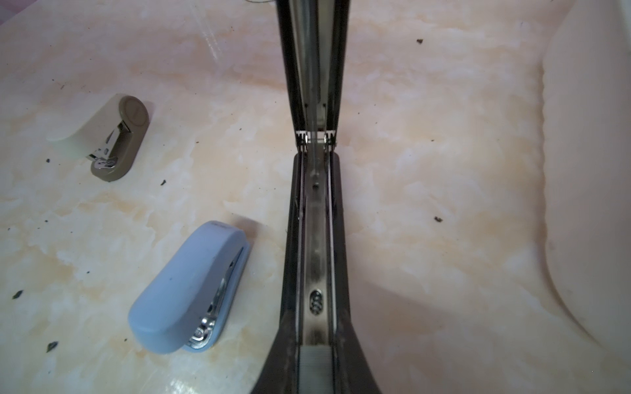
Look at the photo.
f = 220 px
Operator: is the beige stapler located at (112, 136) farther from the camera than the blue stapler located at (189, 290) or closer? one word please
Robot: farther
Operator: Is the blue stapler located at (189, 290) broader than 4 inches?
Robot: no
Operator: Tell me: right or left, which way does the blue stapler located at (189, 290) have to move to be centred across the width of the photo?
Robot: right
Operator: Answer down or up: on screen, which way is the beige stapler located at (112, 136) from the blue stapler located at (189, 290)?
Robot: up
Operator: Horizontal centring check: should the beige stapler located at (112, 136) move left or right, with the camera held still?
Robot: right
